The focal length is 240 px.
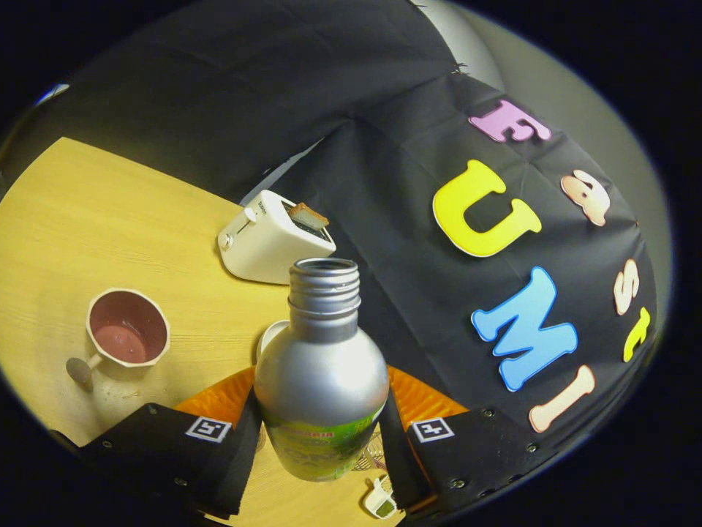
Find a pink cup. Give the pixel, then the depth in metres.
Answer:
(127, 327), 0.176 metres

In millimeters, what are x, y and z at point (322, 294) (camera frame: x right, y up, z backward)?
(-11, -13, -88)

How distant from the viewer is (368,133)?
883 mm

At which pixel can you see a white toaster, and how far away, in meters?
(271, 235), 0.409 meters

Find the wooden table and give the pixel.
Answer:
(93, 219)

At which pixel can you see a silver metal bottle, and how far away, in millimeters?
(321,367), 86 millimeters

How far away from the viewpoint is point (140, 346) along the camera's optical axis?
17.8 centimetres

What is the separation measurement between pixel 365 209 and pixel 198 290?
60.6 cm

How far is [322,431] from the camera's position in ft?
0.259

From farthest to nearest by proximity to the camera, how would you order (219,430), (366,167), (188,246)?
(366,167)
(188,246)
(219,430)

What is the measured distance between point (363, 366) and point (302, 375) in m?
0.026

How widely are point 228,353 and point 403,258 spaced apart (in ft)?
1.820

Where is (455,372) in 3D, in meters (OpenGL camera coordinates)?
(0.306, -0.343, -0.566)

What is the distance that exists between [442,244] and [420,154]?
0.404 m

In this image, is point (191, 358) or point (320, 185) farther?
point (320, 185)

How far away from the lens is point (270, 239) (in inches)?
16.27

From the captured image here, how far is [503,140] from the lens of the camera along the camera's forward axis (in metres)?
0.665

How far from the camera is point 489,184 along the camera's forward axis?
25.96 inches

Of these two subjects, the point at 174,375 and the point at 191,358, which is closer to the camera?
the point at 174,375

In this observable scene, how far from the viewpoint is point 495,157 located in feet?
2.192

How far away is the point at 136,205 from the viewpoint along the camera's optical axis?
1.085 feet
